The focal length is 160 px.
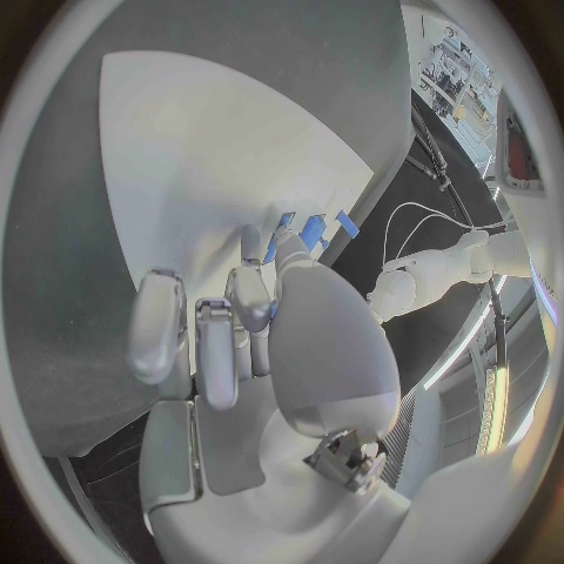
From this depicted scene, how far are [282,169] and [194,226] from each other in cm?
6.9

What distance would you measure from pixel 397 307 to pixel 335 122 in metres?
0.343

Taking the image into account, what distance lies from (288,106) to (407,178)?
72.8cm

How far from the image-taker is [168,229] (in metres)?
0.074

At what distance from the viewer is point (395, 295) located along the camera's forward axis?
1.003 ft

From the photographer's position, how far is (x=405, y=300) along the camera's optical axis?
0.293 metres

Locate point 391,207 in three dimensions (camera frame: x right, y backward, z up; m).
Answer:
(0.498, -0.549, 0.255)

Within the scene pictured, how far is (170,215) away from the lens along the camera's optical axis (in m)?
0.070

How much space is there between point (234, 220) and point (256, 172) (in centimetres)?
3.2

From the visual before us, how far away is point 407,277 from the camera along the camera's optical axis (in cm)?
29.1

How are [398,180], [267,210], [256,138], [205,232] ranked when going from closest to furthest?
[256,138]
[205,232]
[267,210]
[398,180]

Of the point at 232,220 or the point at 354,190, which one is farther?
the point at 354,190

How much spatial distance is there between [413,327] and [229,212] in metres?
1.104

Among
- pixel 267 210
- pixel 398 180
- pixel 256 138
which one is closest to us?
pixel 256 138

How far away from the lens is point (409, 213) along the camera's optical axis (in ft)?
1.720

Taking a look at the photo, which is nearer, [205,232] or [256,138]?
[256,138]

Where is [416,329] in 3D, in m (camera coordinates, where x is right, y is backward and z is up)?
(0.853, -0.725, -0.236)

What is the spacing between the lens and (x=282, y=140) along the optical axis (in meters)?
0.087

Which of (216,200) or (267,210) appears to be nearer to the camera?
(216,200)

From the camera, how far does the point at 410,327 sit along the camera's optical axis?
745 mm

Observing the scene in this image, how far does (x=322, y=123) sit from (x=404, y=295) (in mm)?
348

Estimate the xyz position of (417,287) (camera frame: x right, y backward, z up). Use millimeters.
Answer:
(328, -281, -11)

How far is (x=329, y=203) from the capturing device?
20.1 centimetres
